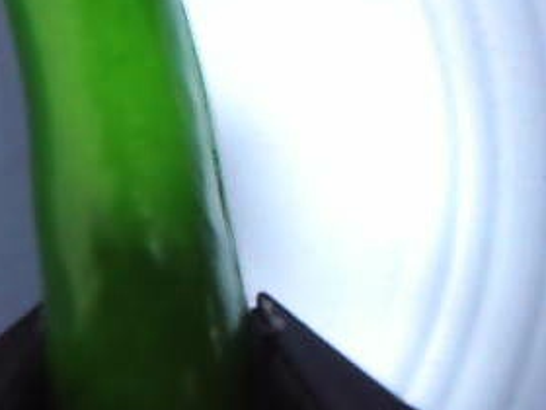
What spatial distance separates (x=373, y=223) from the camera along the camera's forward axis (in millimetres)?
218

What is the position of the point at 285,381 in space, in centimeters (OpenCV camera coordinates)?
(0.1, 2.1, 10.9)

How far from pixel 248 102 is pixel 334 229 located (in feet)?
0.121

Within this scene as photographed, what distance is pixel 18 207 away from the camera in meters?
0.184

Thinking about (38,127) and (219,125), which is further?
(219,125)

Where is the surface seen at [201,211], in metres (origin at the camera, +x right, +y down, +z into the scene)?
(-0.009, 0.001, 0.118)

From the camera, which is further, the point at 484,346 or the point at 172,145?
the point at 484,346

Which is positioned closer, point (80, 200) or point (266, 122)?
point (80, 200)

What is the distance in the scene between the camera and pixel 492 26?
22.9 cm

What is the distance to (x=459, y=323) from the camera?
0.233 m

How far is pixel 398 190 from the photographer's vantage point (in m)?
0.219

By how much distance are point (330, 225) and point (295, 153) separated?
0.020 m

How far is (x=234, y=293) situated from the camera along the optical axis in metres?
0.121

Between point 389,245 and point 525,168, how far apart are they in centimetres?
4.5

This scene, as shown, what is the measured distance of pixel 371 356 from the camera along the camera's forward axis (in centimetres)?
22.4

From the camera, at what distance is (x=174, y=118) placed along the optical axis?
0.119 metres

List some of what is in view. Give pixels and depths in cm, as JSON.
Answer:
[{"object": "pepper", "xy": [108, 184], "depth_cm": 11.3}]
